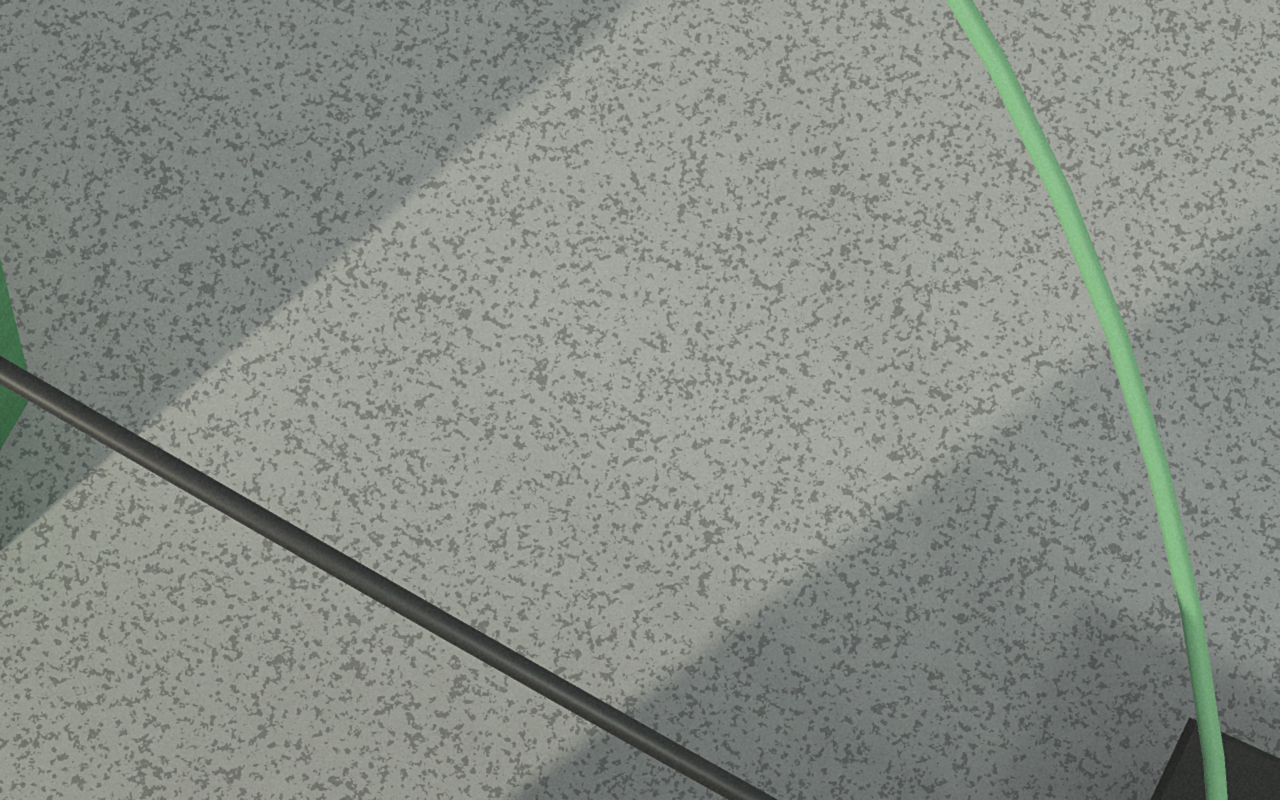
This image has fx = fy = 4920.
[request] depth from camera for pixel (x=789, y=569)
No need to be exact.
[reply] 41 in
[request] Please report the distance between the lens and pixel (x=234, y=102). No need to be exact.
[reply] 43 in
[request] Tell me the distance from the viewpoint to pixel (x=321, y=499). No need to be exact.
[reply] 41 in
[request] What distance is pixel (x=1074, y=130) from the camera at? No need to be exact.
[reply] 43 in
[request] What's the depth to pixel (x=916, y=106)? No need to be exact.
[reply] 43 in
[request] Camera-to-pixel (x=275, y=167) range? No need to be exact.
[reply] 43 in
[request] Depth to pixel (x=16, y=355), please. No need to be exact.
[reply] 41 in
